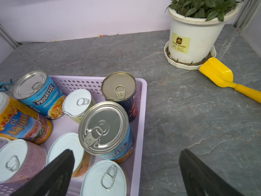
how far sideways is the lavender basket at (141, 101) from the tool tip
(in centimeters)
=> right by 3.2
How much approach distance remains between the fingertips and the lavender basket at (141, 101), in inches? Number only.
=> 5.6
